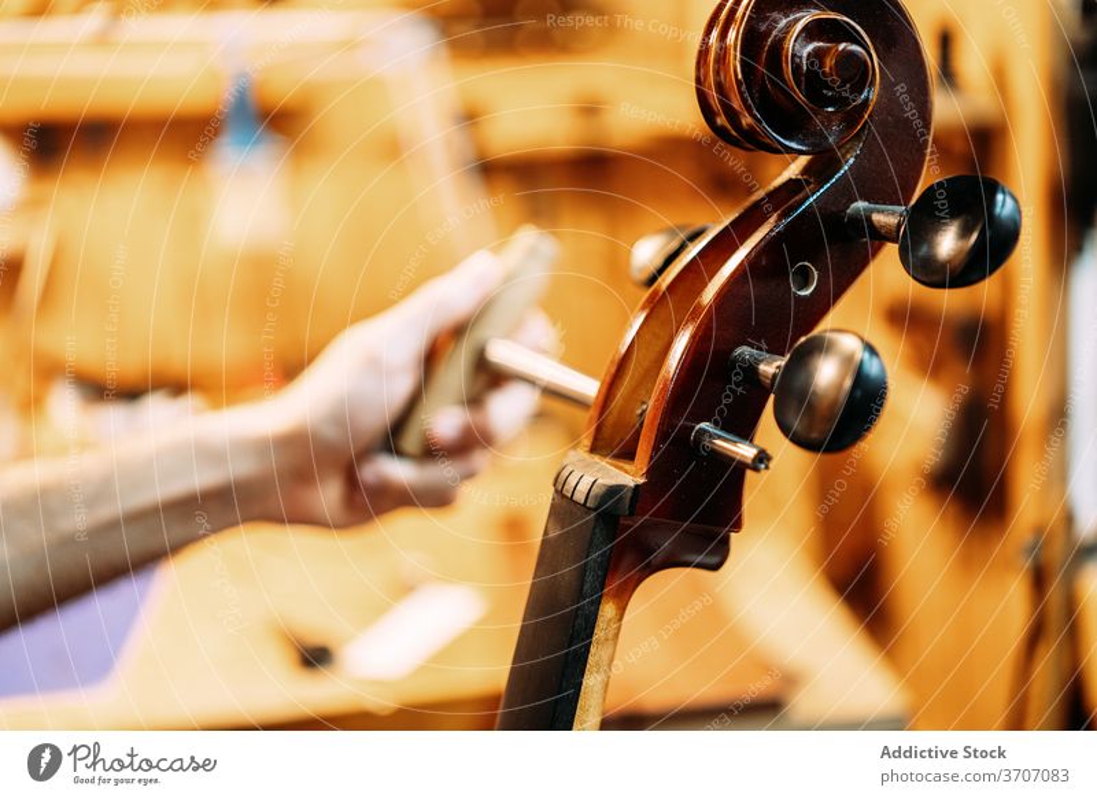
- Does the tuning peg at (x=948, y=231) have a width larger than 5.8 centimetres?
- No.
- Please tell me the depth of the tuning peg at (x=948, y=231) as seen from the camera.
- Approximately 33.9 centimetres.
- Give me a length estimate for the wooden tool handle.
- Approximately 9.1 centimetres.
